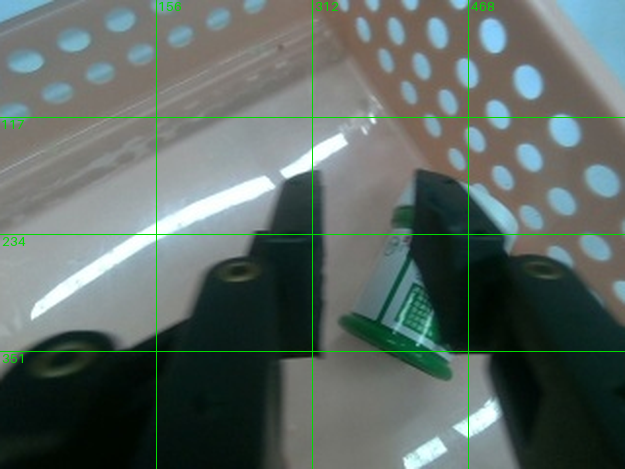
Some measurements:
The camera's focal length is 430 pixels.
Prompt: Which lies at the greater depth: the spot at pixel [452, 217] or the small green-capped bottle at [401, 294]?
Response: the small green-capped bottle at [401, 294]

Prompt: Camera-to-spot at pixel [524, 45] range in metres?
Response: 0.097 m

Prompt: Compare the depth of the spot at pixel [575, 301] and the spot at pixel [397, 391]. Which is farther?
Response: the spot at pixel [397, 391]

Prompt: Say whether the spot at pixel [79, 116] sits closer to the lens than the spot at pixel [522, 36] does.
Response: no

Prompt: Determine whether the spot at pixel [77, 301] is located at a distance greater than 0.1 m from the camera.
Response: yes

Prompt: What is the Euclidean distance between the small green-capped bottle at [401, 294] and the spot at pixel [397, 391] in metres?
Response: 0.053 m

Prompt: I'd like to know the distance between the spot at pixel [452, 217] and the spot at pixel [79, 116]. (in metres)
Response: 0.140 m

